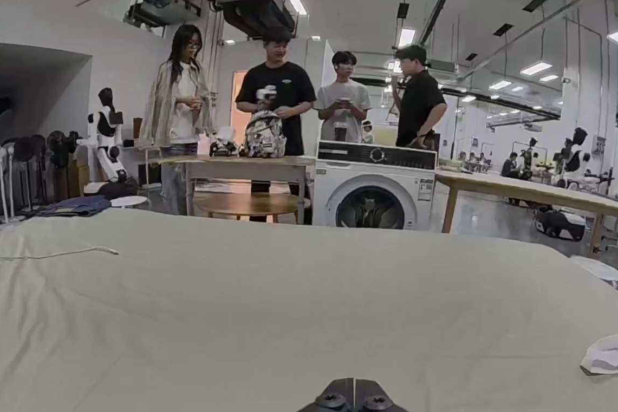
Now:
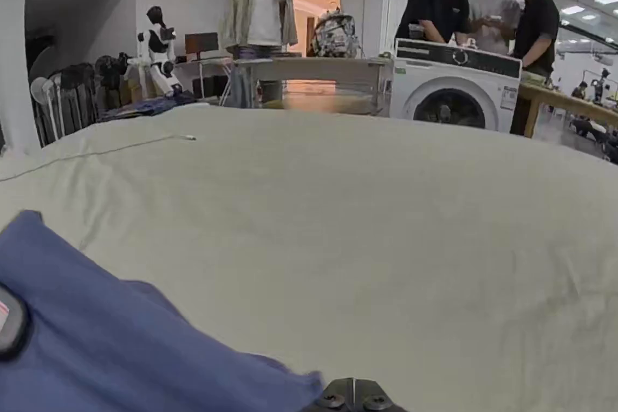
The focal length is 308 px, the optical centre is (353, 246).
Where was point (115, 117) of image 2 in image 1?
[53, 214]
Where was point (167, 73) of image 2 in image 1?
[113, 158]
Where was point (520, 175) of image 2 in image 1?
[412, 282]
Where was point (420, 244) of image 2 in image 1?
[284, 375]
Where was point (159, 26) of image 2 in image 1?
[108, 109]
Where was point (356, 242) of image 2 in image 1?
[229, 374]
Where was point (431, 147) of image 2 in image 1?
[330, 261]
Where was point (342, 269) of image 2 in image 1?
[212, 401]
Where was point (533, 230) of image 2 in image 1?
[405, 347]
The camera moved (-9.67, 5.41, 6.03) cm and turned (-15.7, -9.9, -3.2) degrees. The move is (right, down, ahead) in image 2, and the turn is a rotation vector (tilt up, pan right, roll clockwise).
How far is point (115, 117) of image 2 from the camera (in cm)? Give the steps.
Same point in image 1: (53, 214)
Lens distortion: too large to triangulate
Depth ~ 82.7 cm
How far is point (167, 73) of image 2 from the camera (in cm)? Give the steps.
Same point in image 1: (113, 158)
Lens distortion: too large to triangulate
Depth ~ 294.0 cm
